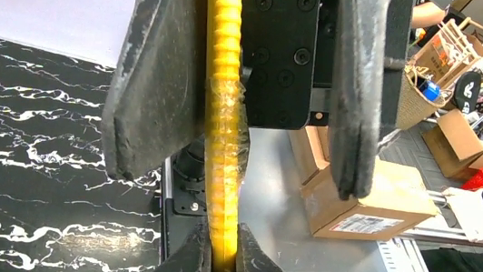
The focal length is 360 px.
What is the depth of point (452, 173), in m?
2.692
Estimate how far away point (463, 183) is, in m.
2.791
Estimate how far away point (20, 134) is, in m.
0.570
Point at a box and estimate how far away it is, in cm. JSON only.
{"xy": [399, 203], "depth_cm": 64.4}
